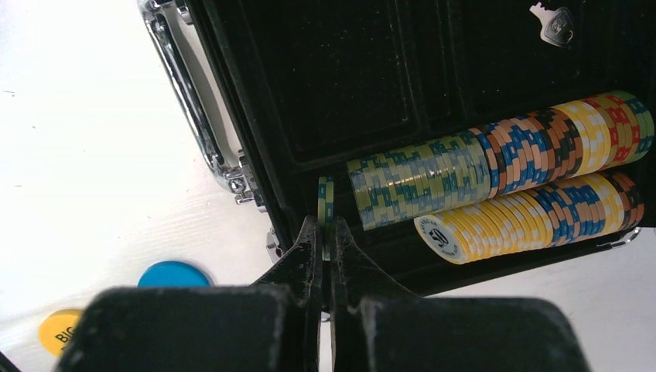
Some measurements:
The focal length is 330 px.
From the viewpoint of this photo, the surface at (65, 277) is 23.5 cm away.
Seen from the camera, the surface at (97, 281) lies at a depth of 23.7 cm.
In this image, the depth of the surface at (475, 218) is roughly 18.6 cm.
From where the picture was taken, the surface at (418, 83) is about 17.6 cm away.
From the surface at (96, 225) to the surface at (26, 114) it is 7.6 cm.
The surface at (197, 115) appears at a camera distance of 18.5 cm.
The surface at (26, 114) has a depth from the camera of 18.7 cm.
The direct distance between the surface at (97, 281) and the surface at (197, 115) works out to 15.2 cm.
